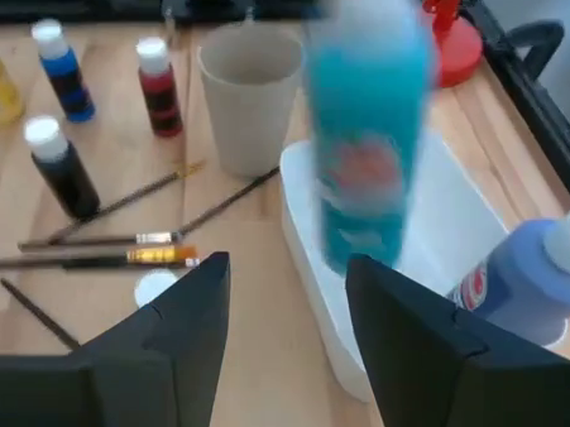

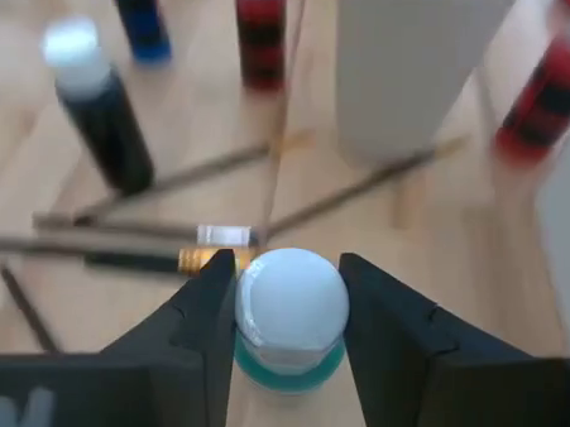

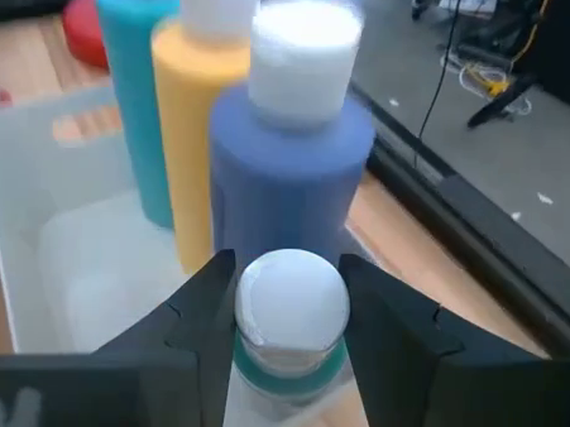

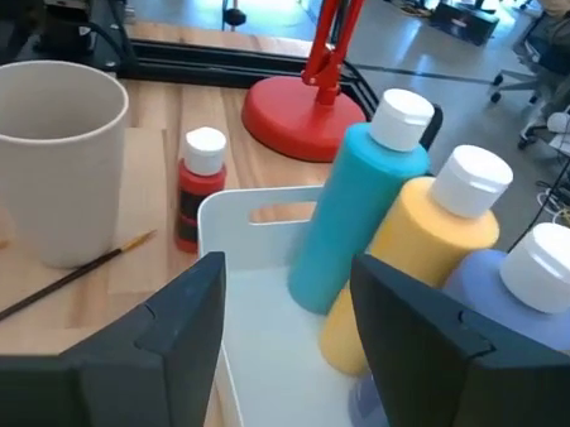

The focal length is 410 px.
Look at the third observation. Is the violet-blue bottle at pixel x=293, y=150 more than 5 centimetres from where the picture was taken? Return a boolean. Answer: True
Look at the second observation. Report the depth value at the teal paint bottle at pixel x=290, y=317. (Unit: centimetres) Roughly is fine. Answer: 9 centimetres.
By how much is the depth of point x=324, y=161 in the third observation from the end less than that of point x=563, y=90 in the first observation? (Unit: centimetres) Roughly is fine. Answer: 167 centimetres.
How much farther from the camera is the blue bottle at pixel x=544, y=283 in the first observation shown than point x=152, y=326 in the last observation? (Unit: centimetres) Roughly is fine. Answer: 13 centimetres.
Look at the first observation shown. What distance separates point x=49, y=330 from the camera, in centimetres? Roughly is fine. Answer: 31 centimetres.
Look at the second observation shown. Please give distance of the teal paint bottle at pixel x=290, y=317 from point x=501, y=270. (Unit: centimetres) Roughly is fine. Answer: 18 centimetres.
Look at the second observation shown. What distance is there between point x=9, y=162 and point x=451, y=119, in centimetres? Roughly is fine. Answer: 31 centimetres.
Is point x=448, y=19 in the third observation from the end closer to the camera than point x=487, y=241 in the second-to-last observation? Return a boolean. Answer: True
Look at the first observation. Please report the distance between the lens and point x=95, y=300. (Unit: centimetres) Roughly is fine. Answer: 32 centimetres.
